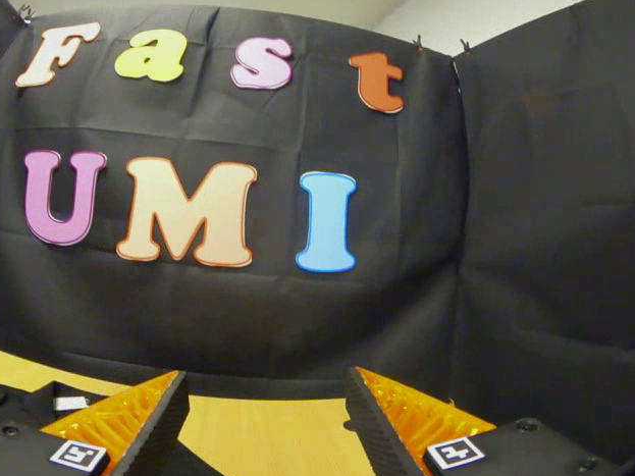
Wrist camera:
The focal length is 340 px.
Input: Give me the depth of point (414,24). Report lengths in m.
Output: Depth: 1.644 m.
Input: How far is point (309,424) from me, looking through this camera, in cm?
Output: Approximately 55.8 cm.
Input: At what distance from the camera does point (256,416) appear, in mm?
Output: Looks like 569 mm.
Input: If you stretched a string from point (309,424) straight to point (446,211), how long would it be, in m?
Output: Close to 0.794 m.
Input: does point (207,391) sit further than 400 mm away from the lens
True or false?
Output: true
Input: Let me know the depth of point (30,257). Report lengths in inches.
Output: Maybe 27.5 in.
